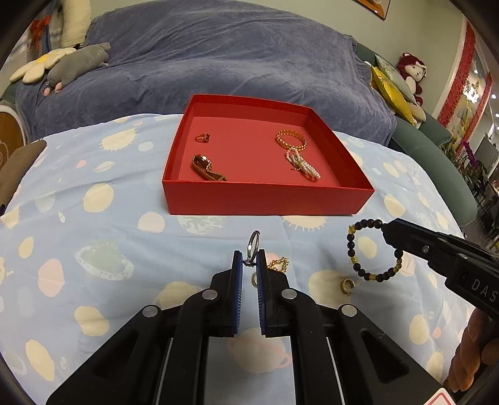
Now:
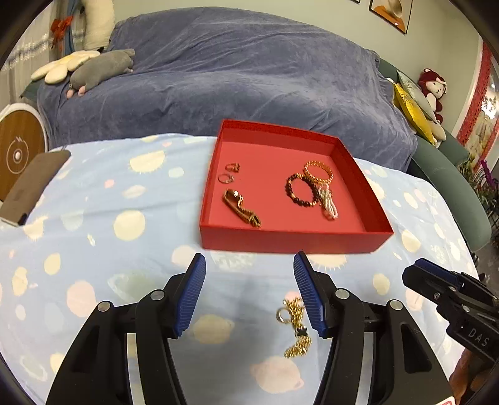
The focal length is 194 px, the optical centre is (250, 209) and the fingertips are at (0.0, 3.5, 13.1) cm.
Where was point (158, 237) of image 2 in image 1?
[125, 206]
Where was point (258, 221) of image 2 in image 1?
[225, 180]
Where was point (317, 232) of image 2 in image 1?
[289, 185]
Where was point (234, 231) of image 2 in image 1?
[199, 185]
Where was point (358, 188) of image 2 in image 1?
[333, 152]
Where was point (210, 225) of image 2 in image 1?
[173, 180]
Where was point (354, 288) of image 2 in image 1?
[338, 250]
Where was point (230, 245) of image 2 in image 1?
[197, 206]
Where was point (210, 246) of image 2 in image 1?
[176, 211]
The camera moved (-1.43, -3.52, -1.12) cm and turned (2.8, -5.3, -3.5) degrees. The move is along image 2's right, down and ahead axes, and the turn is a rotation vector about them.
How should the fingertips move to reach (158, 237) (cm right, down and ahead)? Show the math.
In image 1: (125, 206)
Lens distortion: too large to triangulate
Estimated depth ≈ 20.8 cm
Right of the camera ≈ -10.9 cm
Down from the camera ≈ 3.3 cm
From the fingertips = (right, down, depth) - fingertips = (-10.9, 3.3, 20.8) - (0.0, 3.5, 13.1) = (-10.9, -0.2, 7.7) cm
Between the fingers? no
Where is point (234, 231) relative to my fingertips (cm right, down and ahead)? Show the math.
In image 1: (199, 185)
Lens distortion: small
Corrected for the turn = (199, 185) rotated by (-2.8, 5.3, 3.5) degrees = (219, 192)
Shift in y = 192 - 231 = -39 px
Pixels from centre = 192 - 209 = -17 px
Depth = (focal length × move down - pixels from centre × move ahead) / shift = (194 × (-3.52) - (-17) × (-1.12)) / (-39) = (-682.88 - 19.04) / (-39) = -701.92 / (-39) = 18.0 cm
Right of the camera = (x - centre x) × depth / focal length = (234 - 250) × 18.0 / 194 = -1.5 cm
Down from the camera = (y - centre y) × depth / focal length = (231 - 209) × 18.0 / 194 = 2.0 cm
From the fingertips = (right, down, depth) - fingertips = (-1.5, 2.0, 18.0) - (0.0, 3.5, 13.1) = (-1.5, -1.5, 4.9) cm
Between the fingers? no
